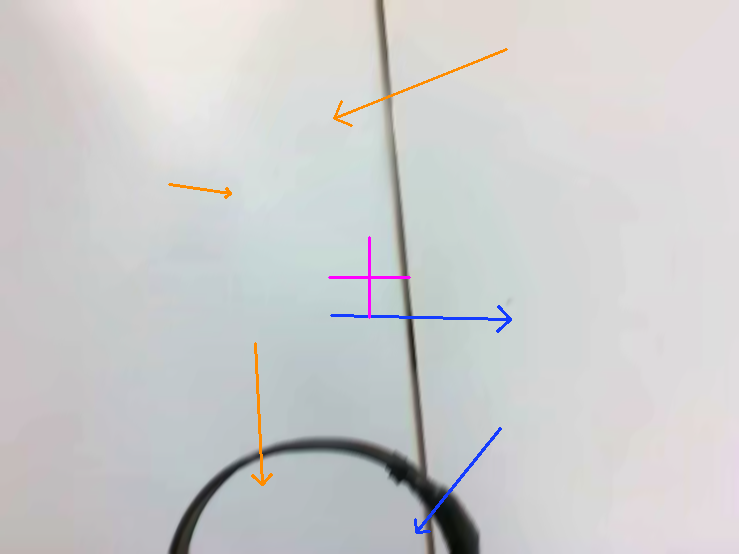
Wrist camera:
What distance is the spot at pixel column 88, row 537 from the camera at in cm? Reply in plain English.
The camera depth at the spot at pixel column 88, row 537 is 47.4 cm.
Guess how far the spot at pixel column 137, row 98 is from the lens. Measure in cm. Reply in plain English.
In camera coordinates, the spot at pixel column 137, row 98 has a depth of 48.8 cm.
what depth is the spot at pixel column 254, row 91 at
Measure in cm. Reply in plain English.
From where the picture was taken, the spot at pixel column 254, row 91 is about 47.0 cm away.
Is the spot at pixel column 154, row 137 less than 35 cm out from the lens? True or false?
false
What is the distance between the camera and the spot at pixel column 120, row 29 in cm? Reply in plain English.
The depth of the spot at pixel column 120, row 29 is 49.4 cm.
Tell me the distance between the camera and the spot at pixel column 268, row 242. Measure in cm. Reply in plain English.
In this image, the depth of the spot at pixel column 268, row 242 is roughly 46.2 cm.
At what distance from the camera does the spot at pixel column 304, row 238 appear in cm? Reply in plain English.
The distance from the camera to the spot at pixel column 304, row 238 is 45.8 cm.
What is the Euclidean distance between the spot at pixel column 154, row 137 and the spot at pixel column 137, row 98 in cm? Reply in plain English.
The distance separating the spot at pixel column 154, row 137 and the spot at pixel column 137, row 98 is roughly 3.1 cm.
